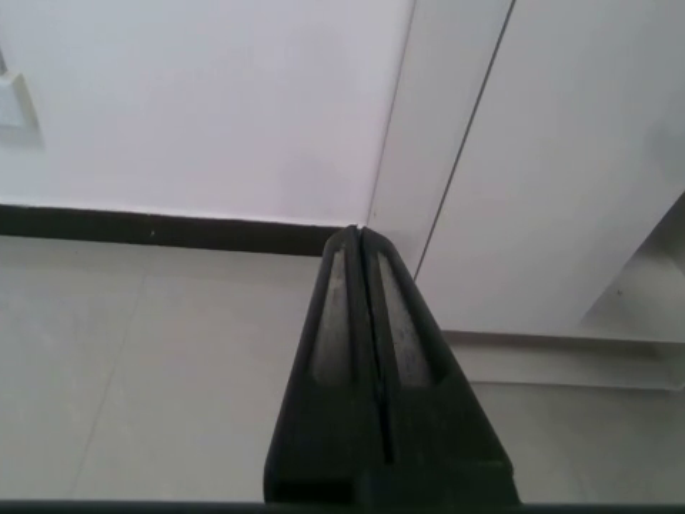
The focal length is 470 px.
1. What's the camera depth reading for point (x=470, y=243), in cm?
50.5 cm
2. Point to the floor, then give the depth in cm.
(x=80, y=373), 63.7 cm
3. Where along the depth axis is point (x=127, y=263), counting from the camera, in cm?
77.4 cm
